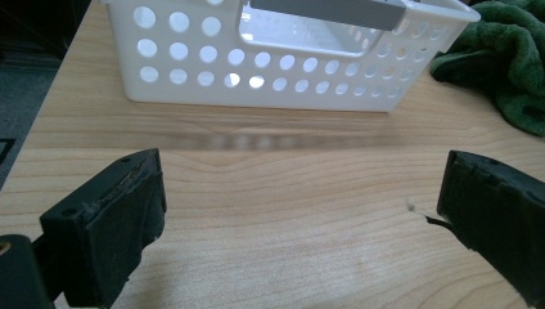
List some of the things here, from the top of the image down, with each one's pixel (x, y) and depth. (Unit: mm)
white plastic basket: [233, 53]; 151 mm
green cloth: [501, 54]; 276 mm

